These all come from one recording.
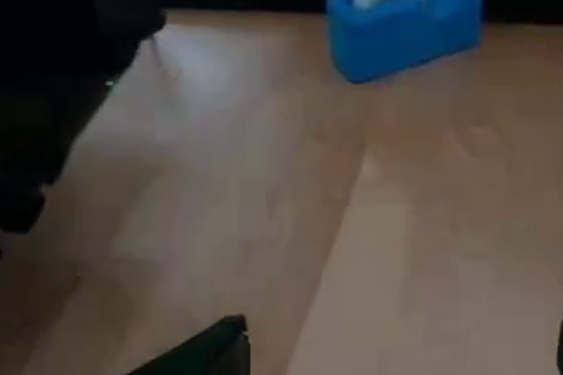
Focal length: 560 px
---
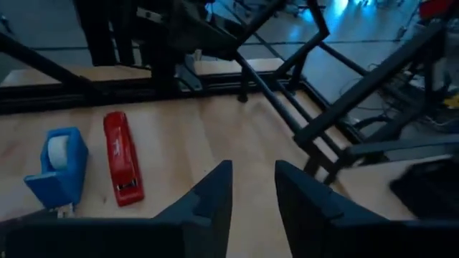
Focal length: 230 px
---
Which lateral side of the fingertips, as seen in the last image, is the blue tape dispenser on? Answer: left
